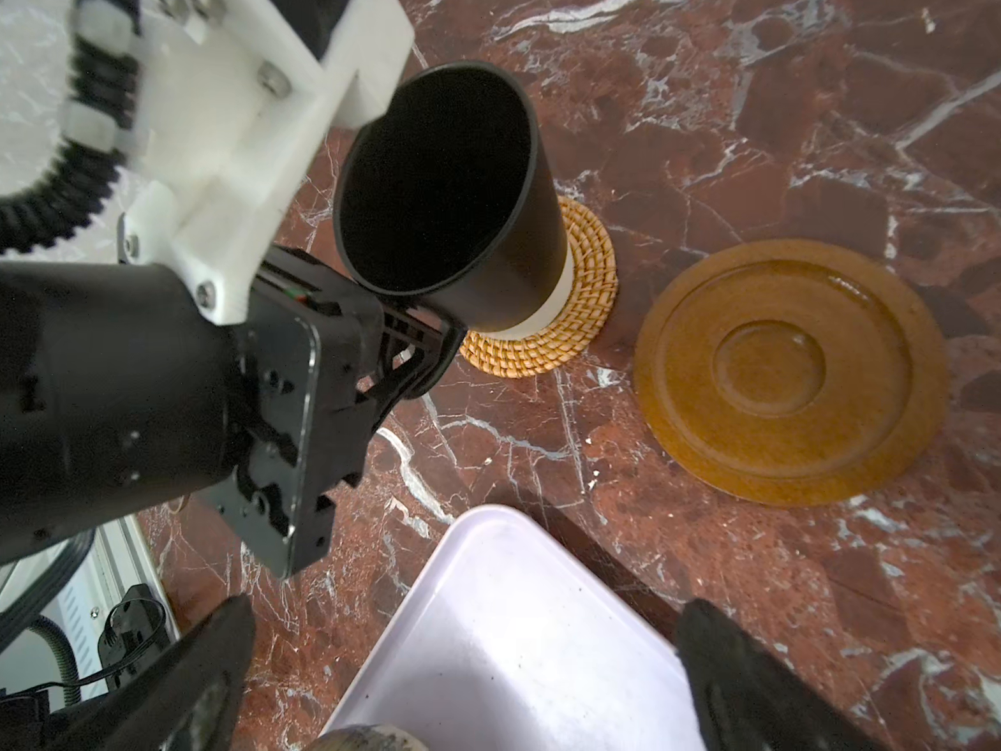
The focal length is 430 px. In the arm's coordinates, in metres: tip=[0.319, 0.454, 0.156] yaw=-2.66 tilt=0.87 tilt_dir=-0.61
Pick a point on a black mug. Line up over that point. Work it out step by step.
Black mug: pixel (531, 264)
Going straight down, the gripper lands at: (594, 551)
Gap right in the image ~ 0.003 m
Gap up in the image ~ 0.108 m
Image right, in the arm's axes = (cos(yaw), sin(yaw)) = (cos(-2.66), sin(-2.66)) = (-0.886, -0.463)
Image up, in the arm's axes = (-sin(yaw), cos(yaw)) = (0.463, -0.886)
Move = gap right * image right + gap up * image up = 0.003 * (-0.886, -0.463) + 0.108 * (0.463, -0.886) = (0.047, -0.097) m
Target = tip + move = (0.319, 0.454) + (0.047, -0.097) = (0.366, 0.357) m
Length of the move = sqrt(0.047**2 + (-0.097)**2) = 0.108 m
Lined up before the move (within 0.02 m)? 0.108 >= 0.02, so no
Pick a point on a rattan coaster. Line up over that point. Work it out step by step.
Rattan coaster: pixel (582, 302)
Going straight down, the gripper lands at: (594, 551)
Gap right in the image ~ 0.007 m, after correcting for the viewing angle (in raw pixels, the point is left of the landing spot)
Gap up in the image ~ 0.121 m
Image right, in the arm's axes = (cos(yaw), sin(yaw)) = (cos(-2.66), sin(-2.66)) = (-0.886, -0.463)
Image up, in the arm's axes = (-sin(yaw), cos(yaw)) = (0.463, -0.886)
Move = gap right * image right + gap up * image up = 0.007 * (-0.886, -0.463) + 0.121 * (0.463, -0.886) = (0.050, -0.110) m
Target = tip + move = (0.319, 0.454) + (0.050, -0.110) = (0.369, 0.344) m
Length of the move = sqrt(0.050**2 + (-0.110)**2) = 0.121 m
Lined up before the move (within 0.02 m)? 0.121 >= 0.02, so no
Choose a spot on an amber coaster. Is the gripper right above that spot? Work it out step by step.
Amber coaster: pixel (792, 369)
Going straight down, the gripper lands at: (594, 551)
Gap right in the image ~ 0.092 m
Gap up in the image ~ 0.073 m
Image right, in the arm's axes = (cos(yaw), sin(yaw)) = (cos(-2.66), sin(-2.66)) = (-0.886, -0.463)
Image up, in the arm's axes = (-sin(yaw), cos(yaw)) = (0.463, -0.886)
Move = gap right * image right + gap up * image up = 0.092 * (-0.886, -0.463) + 0.073 * (0.463, -0.886) = (-0.048, -0.107) m
Target = tip + move = (0.319, 0.454) + (-0.048, -0.107) = (0.271, 0.347) m
Length of the move = sqrt((-0.048)**2 + (-0.107)**2) = 0.117 m
Lined up (within 0.02 m)? 0.117 >= 0.02, so no
